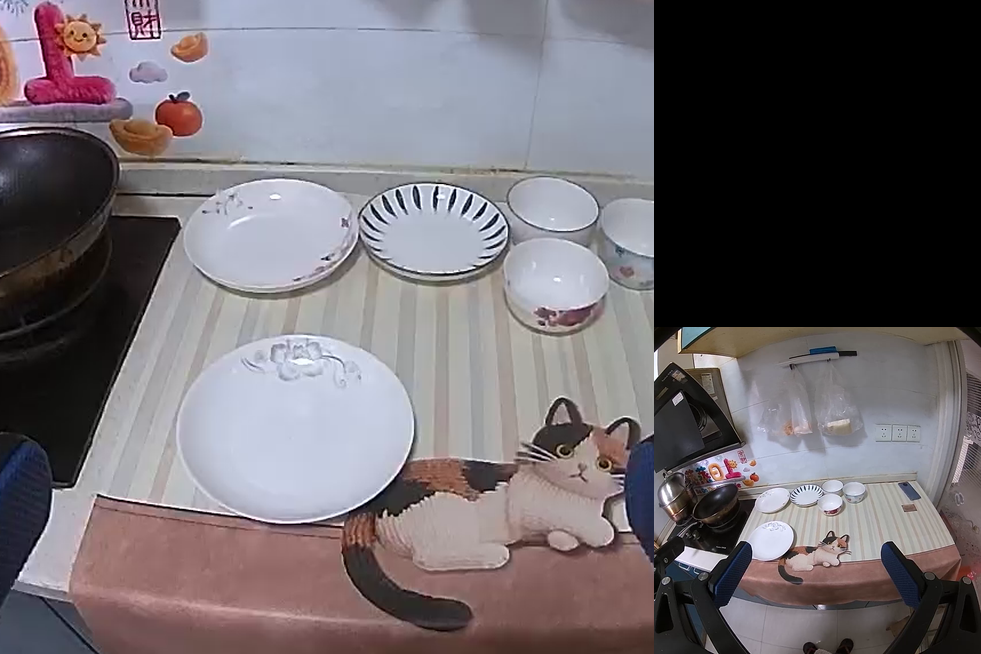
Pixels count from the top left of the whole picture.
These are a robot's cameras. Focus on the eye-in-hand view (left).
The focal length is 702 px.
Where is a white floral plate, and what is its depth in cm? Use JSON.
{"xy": [269, 237], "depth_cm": 87.4}
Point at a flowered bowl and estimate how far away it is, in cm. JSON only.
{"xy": [642, 242], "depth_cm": 75.2}
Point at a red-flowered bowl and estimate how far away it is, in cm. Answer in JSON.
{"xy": [555, 285], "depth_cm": 71.7}
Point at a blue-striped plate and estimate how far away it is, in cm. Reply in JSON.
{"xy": [434, 231], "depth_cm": 87.3}
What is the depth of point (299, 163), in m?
0.930
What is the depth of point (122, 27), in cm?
82.3
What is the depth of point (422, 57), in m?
0.818
